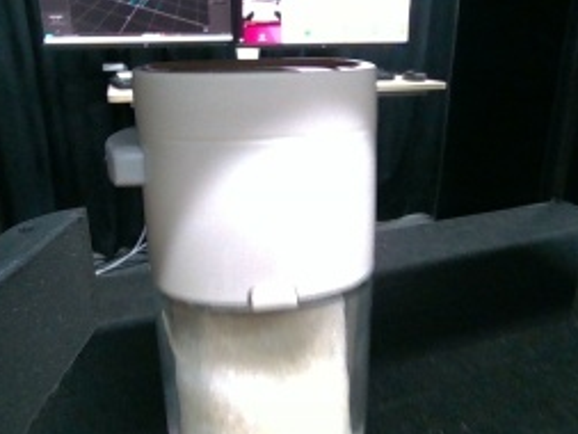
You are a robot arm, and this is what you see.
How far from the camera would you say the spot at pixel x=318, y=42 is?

1.77 metres

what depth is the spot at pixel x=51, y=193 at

1.86 metres

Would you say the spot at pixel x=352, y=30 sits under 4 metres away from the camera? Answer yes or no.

yes

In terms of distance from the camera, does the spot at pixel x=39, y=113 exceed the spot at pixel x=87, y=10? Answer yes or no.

yes

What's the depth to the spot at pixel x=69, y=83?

1.77 metres

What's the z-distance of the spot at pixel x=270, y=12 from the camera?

1.73 metres

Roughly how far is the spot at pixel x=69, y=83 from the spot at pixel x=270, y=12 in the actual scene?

0.77 metres

